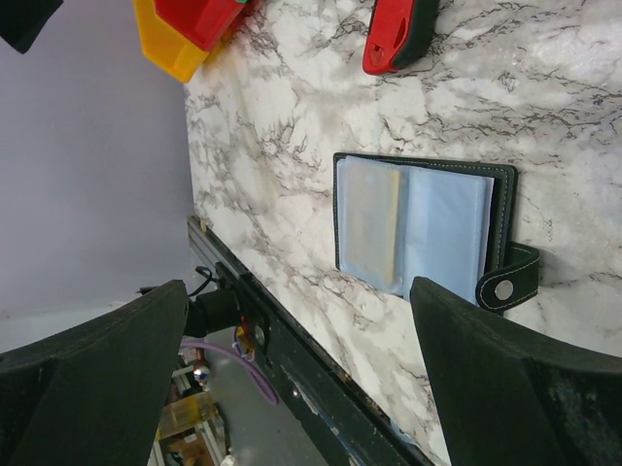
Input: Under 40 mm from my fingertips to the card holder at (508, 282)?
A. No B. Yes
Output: A. No
